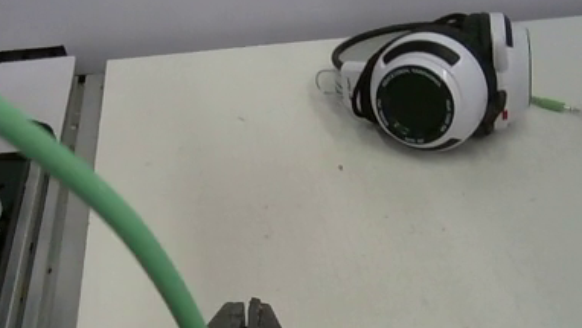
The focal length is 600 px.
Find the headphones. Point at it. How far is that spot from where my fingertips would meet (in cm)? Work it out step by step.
Where the fingertips would meet: at (244, 318), depth ≈ 14.9 cm
Headphones: at (447, 81), depth ≈ 44.9 cm
Forward = object depth − fingertip depth = 44.9 − 14.9 = 30.0 cm
Right of the fingertips ≈ 14.0 cm
Down from the fingertips ≈ -14.5 cm
Distance = √(forward² + right² + down²) = √(30.0² + 14.0² + (-14.5)²) = 36.1 cm
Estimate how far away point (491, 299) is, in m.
0.39
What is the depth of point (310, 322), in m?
0.38
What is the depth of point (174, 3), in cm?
66.3
